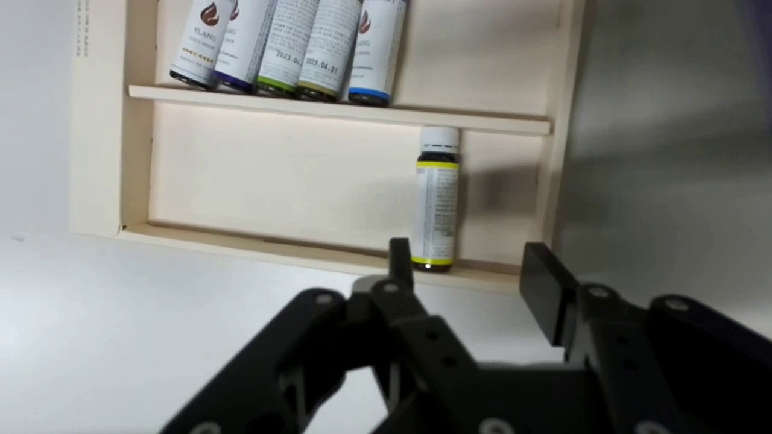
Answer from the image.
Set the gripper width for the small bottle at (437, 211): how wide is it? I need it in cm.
I'd say 2.4 cm.

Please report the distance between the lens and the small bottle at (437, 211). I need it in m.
It's roughly 0.252 m from the lens.

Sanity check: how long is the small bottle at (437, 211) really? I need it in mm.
It comes to about 82 mm.

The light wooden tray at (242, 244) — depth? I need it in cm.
Maybe 27.1 cm.

